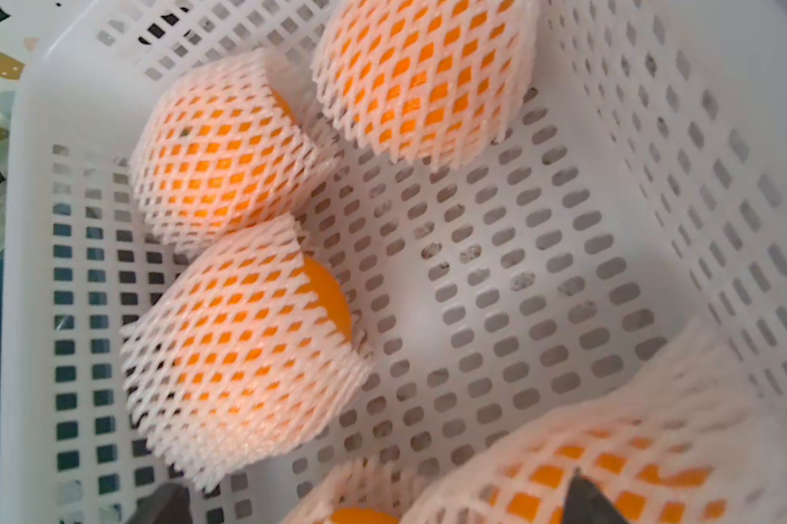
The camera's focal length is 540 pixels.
### Which way should you move, and how far in each direction, so you point directly at the white basket at column 696, row 181, in m? Number only. Count left and up as positive.
-0.083, 0.029

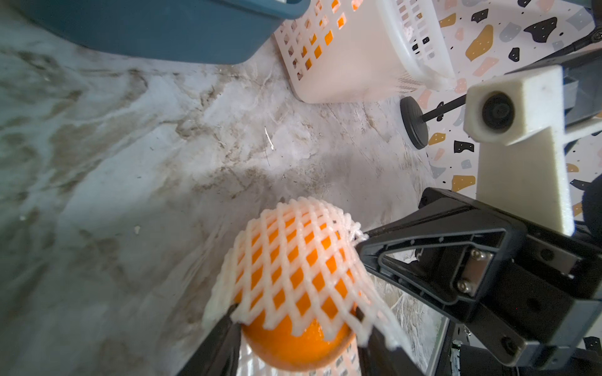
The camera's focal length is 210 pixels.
### Which way should you move, and how far in each direction, so you point directly at the dark blue bin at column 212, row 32, in m? Number only. Count left and up as positive.
0.045, 0.110

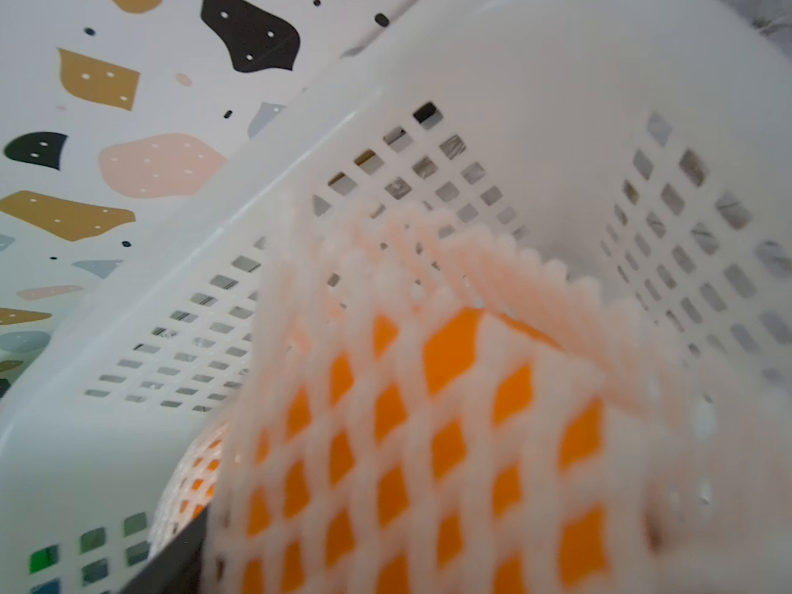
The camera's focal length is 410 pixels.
### Which way should you move, and how far in each direction, so you point directly at the white basket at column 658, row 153, in m? Number only. Count left and up as positive.
-0.048, 0.066

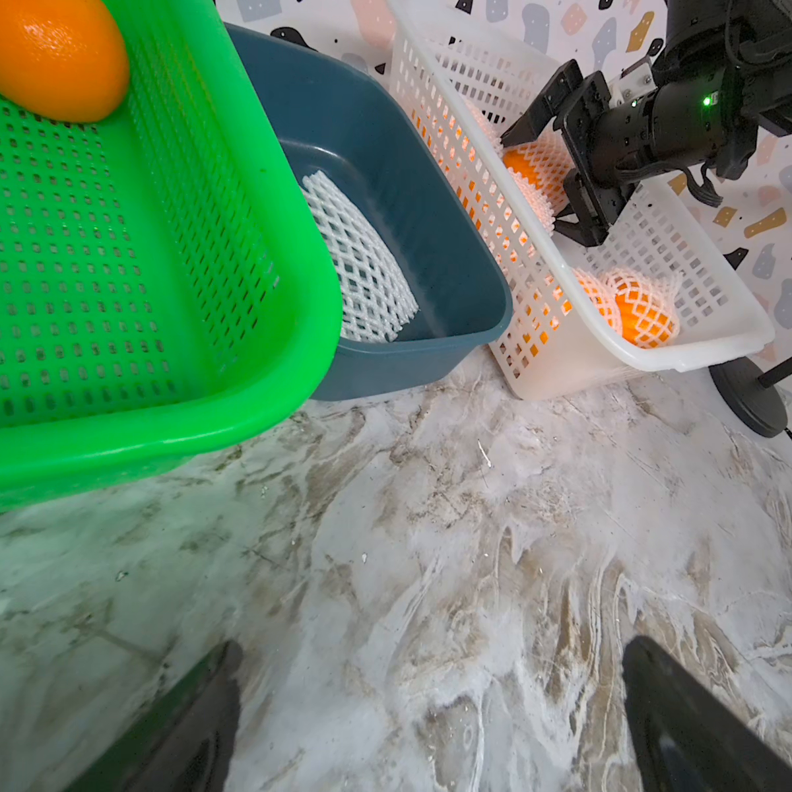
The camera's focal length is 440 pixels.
### Which way should you move, and how far in each direction, so you point directly at the orange at column 43, row 51, in m? Number only. Use signs: + is left and up.
0.194, 0.139

